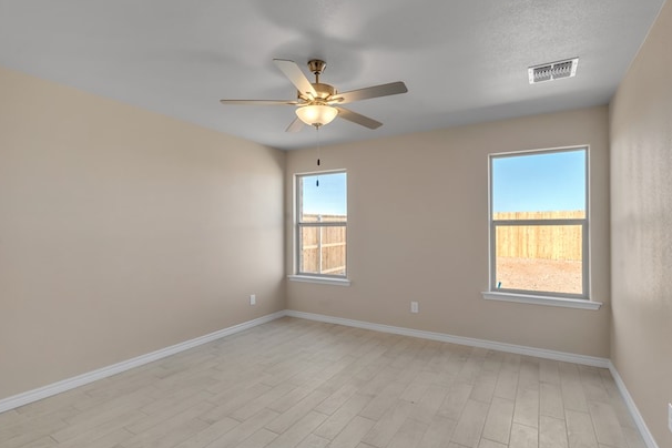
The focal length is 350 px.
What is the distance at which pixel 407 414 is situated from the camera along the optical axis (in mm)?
2448

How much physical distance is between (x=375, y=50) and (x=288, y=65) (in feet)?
2.27

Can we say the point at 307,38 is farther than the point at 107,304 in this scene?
No

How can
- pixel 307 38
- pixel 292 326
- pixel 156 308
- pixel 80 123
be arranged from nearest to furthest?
pixel 307 38, pixel 80 123, pixel 156 308, pixel 292 326

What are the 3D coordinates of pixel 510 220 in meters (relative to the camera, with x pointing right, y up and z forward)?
(1.89, 0.04, 3.73)

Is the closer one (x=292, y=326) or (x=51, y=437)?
(x=51, y=437)

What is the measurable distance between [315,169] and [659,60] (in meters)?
3.74

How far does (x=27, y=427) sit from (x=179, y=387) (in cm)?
94

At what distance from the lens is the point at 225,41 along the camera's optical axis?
7.14ft

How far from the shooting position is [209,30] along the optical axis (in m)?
2.06

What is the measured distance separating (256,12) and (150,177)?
227 centimetres

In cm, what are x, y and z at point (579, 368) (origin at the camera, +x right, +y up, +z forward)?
(227, -135, 318)

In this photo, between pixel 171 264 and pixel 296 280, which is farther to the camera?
pixel 296 280

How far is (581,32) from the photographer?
6.70ft

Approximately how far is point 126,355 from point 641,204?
4294mm

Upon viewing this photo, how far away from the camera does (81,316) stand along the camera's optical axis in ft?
9.74

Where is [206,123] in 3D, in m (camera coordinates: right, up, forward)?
(-1.42, 1.11, 3.87)

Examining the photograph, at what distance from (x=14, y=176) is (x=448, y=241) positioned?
3.96 m

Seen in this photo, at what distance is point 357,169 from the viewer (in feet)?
15.2

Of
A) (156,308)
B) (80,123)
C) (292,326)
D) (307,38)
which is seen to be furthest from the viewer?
(292,326)

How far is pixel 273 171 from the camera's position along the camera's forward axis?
5025 mm

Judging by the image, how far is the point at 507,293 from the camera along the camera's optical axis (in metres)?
3.69

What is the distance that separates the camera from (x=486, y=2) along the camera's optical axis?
179 centimetres
